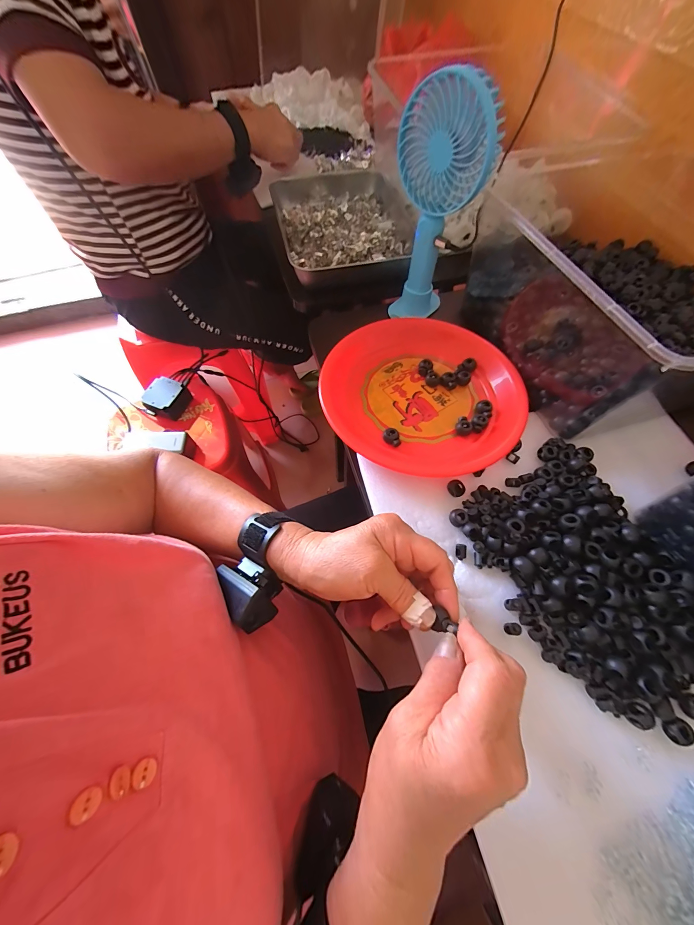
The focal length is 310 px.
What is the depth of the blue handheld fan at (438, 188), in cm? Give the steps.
Opposite edges: (447, 65), (434, 312)
Actual size: about 28.6 cm
Size in the image = sqrt((447 - 434)^2 + (312 - 65)^2) = 247 px
Depth = focal length * actual size / size in the image = 310 * 28.6 / 247 = 35.9 cm
